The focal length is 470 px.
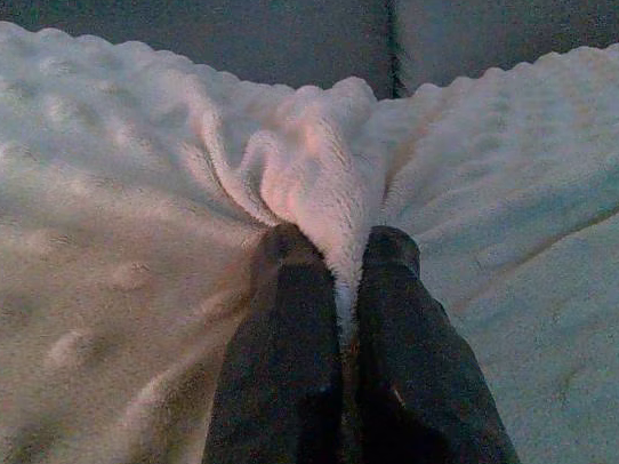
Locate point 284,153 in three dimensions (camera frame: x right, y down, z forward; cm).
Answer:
(-0.6, -1.8, 10.9)

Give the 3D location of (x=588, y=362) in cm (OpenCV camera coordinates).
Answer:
(5.3, 2.5, 9.0)

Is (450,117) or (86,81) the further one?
(450,117)

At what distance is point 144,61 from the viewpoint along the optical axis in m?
0.151

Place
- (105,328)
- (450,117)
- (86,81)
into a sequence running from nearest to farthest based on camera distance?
1. (105,328)
2. (86,81)
3. (450,117)

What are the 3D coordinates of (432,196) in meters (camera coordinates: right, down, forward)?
(0.033, -0.010, 0.126)

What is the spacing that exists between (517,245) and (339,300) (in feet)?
0.199

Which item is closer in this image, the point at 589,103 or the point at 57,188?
the point at 57,188

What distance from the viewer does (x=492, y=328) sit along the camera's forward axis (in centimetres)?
9.6

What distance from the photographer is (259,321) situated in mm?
67

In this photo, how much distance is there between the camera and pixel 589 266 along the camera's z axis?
107 millimetres

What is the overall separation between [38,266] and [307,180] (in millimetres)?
55

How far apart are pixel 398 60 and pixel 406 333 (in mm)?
653

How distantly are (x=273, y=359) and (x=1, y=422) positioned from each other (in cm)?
4.6

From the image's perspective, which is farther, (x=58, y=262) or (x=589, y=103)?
(x=589, y=103)

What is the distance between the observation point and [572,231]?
0.393ft

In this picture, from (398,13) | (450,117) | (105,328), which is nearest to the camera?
(105,328)

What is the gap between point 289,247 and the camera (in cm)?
8.3

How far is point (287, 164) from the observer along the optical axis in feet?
0.345

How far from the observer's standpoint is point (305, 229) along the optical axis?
88 millimetres

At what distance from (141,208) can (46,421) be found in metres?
0.047

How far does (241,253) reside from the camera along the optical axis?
10.1cm

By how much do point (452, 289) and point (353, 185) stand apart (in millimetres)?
34
